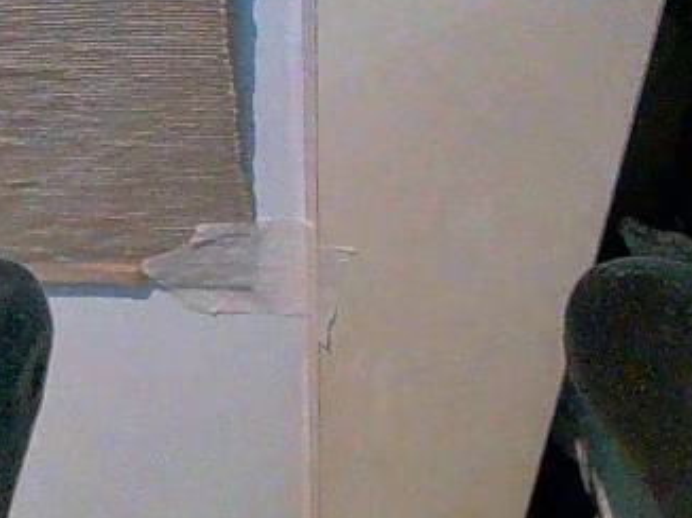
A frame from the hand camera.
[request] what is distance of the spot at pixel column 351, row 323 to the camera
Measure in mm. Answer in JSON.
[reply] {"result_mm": 318}
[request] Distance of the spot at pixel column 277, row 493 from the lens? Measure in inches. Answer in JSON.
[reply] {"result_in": 16.0}
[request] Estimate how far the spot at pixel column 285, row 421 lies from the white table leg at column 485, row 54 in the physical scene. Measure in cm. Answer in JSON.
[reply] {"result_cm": 18.9}
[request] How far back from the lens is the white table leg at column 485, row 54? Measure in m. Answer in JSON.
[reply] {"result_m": 0.247}
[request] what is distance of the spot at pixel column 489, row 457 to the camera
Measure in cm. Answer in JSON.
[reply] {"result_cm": 37.6}
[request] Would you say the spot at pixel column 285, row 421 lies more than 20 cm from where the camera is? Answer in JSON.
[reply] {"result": true}
